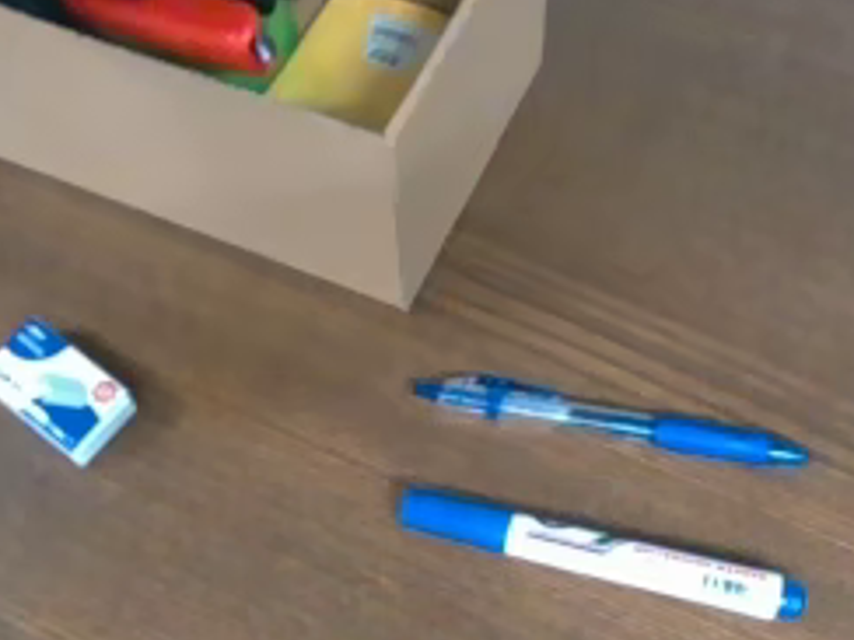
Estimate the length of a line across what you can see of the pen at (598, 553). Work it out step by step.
Actual size ≈ 14.0 cm
Edges: (400, 504), (804, 605)
Apparent size = √((804 - 400)² + (605 - 504)²) = 416 px
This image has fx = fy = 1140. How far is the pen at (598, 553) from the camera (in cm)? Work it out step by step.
Depth = focal length · actual size / apparent size = 1140 · 14.0 / 416 = 38.4 cm
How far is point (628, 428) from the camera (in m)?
0.410
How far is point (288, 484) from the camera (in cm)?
40.9
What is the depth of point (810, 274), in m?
0.443
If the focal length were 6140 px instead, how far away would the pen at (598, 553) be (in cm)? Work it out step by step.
Depth = focal length · actual size / apparent size = 6140 · 14.0 / 416 = 206.6 cm
